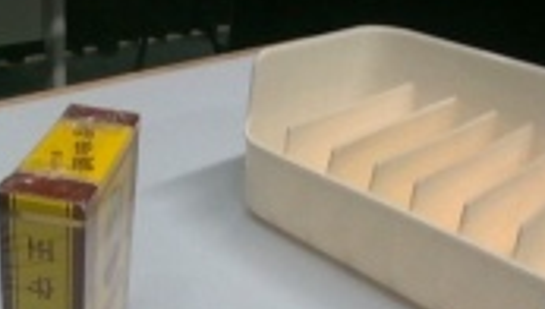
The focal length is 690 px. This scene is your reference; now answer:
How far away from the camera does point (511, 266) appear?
0.956 ft

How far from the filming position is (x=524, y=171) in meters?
0.352

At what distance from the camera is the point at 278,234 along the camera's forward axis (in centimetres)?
39.1

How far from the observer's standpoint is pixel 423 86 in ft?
1.487

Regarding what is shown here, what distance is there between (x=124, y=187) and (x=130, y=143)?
13 millimetres

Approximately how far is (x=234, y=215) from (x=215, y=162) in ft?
0.242

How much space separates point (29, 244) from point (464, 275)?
0.670 feet

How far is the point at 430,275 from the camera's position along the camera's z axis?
0.322 metres

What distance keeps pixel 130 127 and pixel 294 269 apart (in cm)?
18.3

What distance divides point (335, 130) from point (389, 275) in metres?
0.094

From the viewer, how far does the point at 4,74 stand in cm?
241.7

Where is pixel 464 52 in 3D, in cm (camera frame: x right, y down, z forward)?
(11.3, -6.1, 43.6)

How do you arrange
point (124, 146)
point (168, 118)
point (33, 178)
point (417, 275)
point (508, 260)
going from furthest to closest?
point (168, 118)
point (417, 275)
point (508, 260)
point (124, 146)
point (33, 178)

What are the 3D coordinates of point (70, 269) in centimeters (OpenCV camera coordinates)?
(-5.1, 2.9, 16.9)

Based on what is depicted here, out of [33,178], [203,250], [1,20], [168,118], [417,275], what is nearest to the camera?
[33,178]

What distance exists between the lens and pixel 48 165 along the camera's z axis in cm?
17.3

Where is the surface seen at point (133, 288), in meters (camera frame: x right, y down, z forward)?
(-0.068, 0.066, 0.327)

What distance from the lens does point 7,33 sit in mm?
1781

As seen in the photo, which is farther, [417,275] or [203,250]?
[203,250]

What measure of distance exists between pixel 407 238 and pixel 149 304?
12.3 centimetres

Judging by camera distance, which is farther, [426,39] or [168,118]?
[168,118]

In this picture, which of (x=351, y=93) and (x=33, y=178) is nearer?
(x=33, y=178)

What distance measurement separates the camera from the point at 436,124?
0.427 meters
